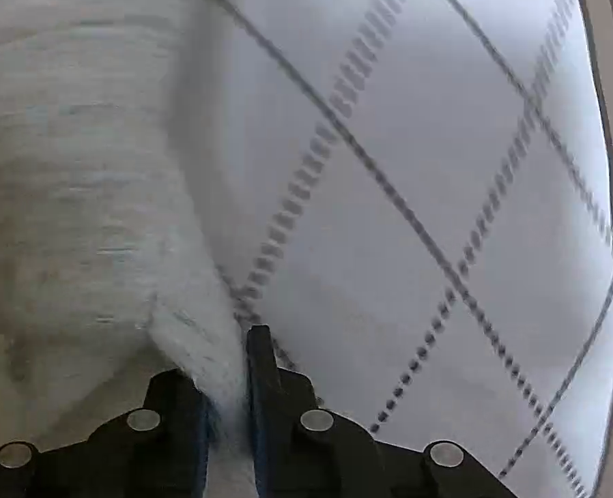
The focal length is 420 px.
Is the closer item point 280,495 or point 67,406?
point 280,495

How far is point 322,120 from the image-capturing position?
101 mm

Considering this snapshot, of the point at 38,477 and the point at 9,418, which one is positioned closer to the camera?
the point at 38,477

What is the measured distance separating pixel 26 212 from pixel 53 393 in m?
0.056

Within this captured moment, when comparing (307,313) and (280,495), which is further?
(307,313)

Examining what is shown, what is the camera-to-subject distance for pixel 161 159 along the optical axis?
10.4cm

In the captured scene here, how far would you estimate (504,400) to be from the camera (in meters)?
0.103

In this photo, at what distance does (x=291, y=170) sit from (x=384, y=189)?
24 mm

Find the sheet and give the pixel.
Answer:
(439, 149)

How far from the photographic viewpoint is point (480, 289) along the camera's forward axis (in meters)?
0.096

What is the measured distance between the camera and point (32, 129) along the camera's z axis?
9.6 centimetres

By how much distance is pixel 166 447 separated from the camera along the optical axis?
7.3 centimetres

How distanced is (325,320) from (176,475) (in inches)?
2.15

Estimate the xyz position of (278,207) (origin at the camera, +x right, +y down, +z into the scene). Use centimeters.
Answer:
(-0.7, -1.1, 10.7)

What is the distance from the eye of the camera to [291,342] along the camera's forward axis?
10.9cm

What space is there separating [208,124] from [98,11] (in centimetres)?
5.0

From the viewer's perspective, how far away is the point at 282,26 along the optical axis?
0.097 metres

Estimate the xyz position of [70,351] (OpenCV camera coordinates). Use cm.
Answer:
(-6.7, 3.1, 10.3)
